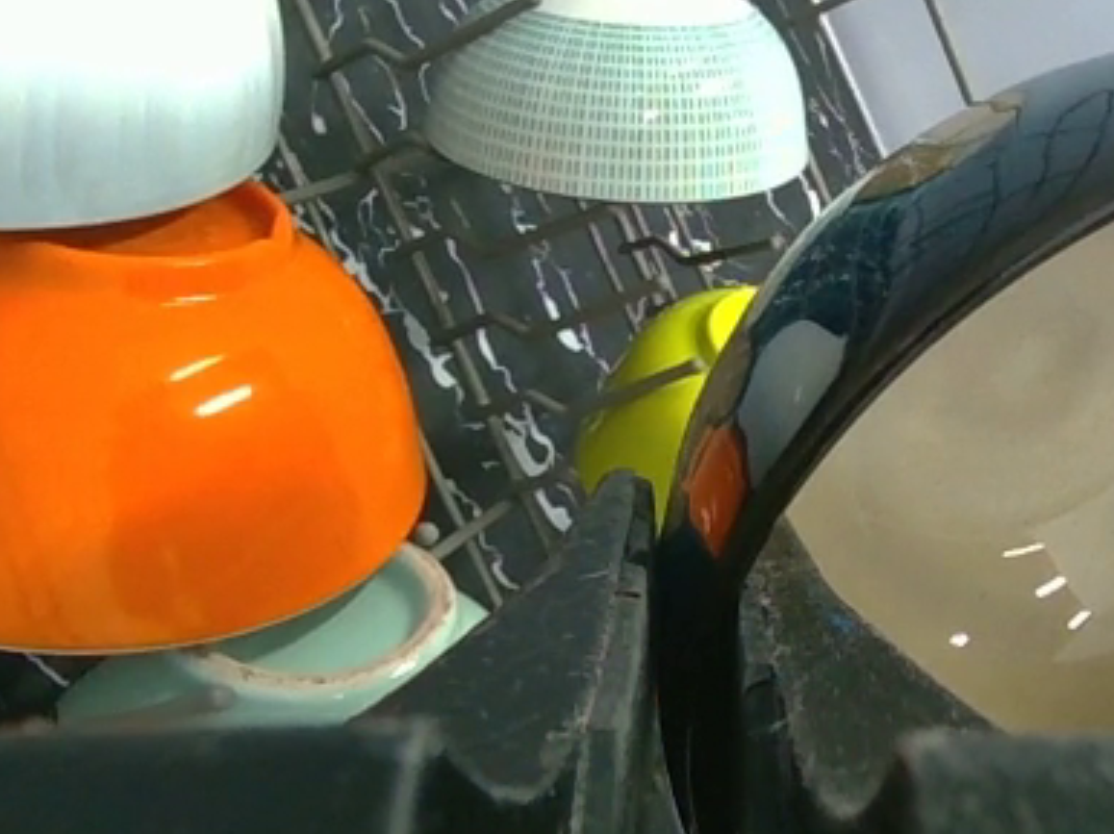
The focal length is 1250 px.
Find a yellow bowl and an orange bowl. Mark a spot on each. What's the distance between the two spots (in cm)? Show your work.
Yellow bowl: at (630, 437), depth: about 34.7 cm
Orange bowl: at (93, 460), depth: about 20.1 cm
Difference across the image: about 7.8 cm
Depth difference = 34.7 - 20.1 = 14.6 cm
Distance = sqrt(difference across the image^2 + depth difference^2) = sqrt(7.8^2 + 14.6^2) = 16.6 cm
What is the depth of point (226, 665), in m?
0.212
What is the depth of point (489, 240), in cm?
46.6
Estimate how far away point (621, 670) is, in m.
0.088
